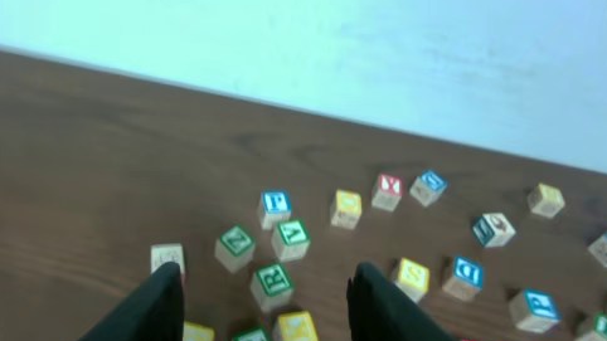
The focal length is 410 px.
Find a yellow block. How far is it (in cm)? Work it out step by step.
Position in the image: (299, 331)
Edges: (281, 335), (314, 327)
Apparent size = √((314 - 281)² + (335 - 327)²) = 34 px
Actual size ≈ 3.1 cm
Distance from the camera = focal length × actual size / apparent size = 410 × 3.1 / 34 = 37.4 cm
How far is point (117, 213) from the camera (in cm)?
45.2
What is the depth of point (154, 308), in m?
0.072
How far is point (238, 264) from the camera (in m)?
0.415
